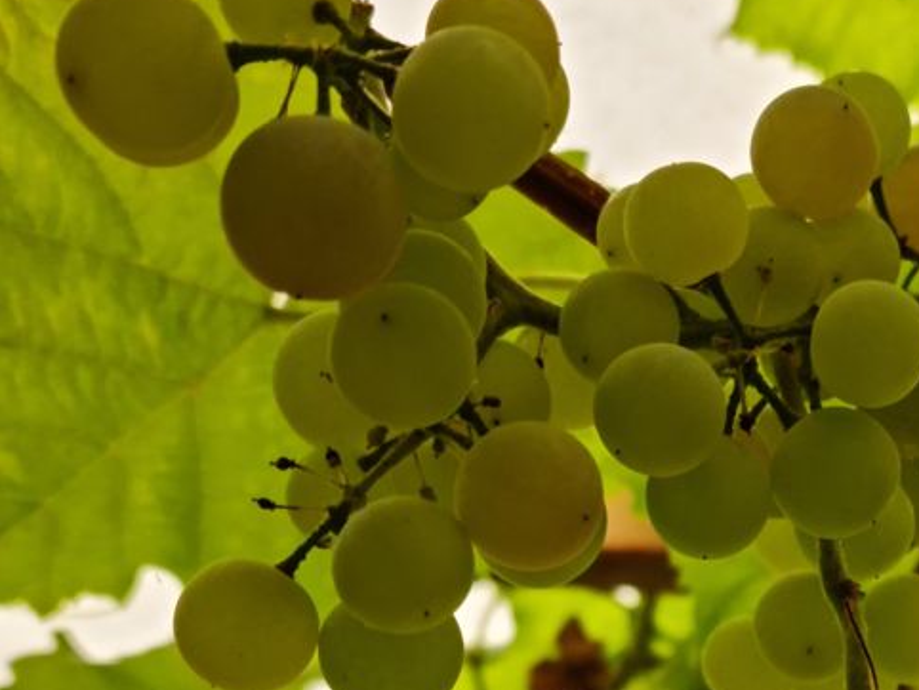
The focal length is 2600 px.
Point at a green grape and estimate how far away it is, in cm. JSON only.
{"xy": [313, 206], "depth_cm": 23.0}
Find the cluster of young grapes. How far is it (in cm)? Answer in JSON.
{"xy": [651, 349], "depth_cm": 25.4}
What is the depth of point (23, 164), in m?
0.344
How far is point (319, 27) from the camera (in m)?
0.250
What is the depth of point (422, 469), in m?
0.273
